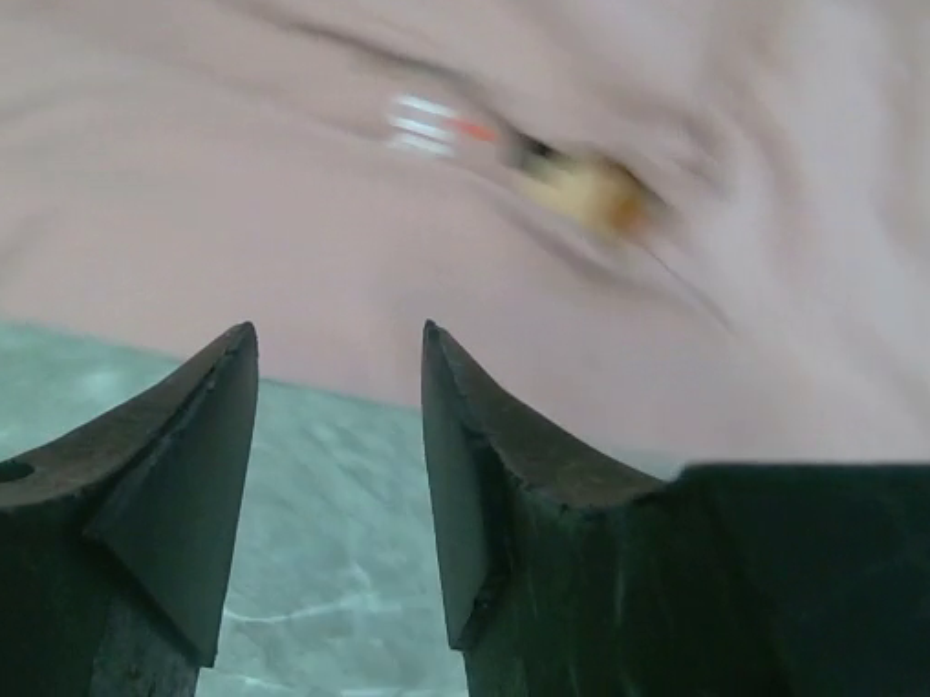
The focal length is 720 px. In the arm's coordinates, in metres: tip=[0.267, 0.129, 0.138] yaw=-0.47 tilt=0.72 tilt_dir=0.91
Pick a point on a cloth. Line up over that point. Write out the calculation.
Cloth: pixel (97, 66)
Where the gripper would land: (296, 243)
Error right in the picture ~ -0.070 m
Error up in the picture ~ 0.065 m
Picture right, in the arm's axes = (cos(yaw), sin(yaw)) = (cos(-0.47), sin(-0.47)) = (0.892, -0.453)
Picture up, in the arm's axes = (-sin(yaw), cos(yaw)) = (0.453, 0.892)
Move = error right * picture right + error up * picture up = -0.070 * (0.892, -0.453) + 0.065 * (0.453, 0.892) = (-0.033, 0.090) m
Goal = tip + move = (0.267, 0.129) + (-0.033, 0.090) = (0.234, 0.219) m
Distance to move = sqrt((-0.033)**2 + 0.090**2) = 0.096 m
Already lined up (within 0.02 m)? 0.096 >= 0.02, so no
